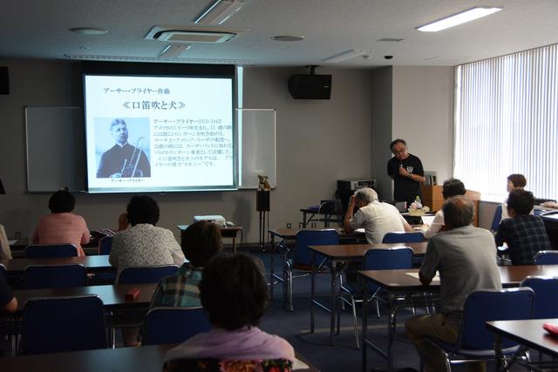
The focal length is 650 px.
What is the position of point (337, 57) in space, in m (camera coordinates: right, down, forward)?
(0.85, -1.86, 9.39)

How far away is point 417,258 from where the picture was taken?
5723 mm

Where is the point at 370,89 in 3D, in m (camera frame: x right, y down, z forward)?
(1.58, -1.66, 11.16)

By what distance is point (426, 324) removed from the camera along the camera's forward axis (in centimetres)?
381

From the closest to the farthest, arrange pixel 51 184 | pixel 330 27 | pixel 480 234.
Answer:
pixel 480 234, pixel 330 27, pixel 51 184

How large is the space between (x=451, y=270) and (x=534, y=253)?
5.16ft

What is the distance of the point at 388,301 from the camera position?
410 cm

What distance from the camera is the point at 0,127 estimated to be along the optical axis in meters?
9.54

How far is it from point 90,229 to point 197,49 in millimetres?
3376

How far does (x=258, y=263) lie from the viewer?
1912 mm

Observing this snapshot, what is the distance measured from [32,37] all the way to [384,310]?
16.5 feet

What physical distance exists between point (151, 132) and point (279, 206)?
245cm

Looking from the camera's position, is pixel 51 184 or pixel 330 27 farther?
pixel 51 184

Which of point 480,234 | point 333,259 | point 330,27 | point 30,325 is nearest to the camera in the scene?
point 30,325

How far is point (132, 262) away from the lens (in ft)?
14.2

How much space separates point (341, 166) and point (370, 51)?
2679mm

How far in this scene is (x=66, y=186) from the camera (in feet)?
32.0

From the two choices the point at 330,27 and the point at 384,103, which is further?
the point at 384,103

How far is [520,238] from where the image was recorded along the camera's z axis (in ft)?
16.5

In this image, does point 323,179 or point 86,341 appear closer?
point 86,341

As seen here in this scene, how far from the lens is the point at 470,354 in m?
3.55

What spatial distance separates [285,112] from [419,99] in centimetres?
219

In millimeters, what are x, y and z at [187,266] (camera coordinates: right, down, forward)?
(-429, 377, 3064)
